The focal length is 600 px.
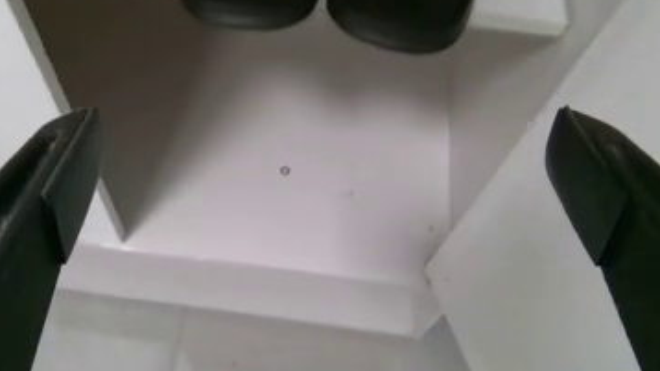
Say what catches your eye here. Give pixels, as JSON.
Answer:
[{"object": "bare bottom shelf", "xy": [275, 178]}]

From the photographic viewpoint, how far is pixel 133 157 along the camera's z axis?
474 millimetres

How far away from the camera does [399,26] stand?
0.273 meters

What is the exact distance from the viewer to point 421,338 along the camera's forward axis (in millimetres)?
558

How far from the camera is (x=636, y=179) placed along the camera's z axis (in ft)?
0.331

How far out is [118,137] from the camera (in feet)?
1.581
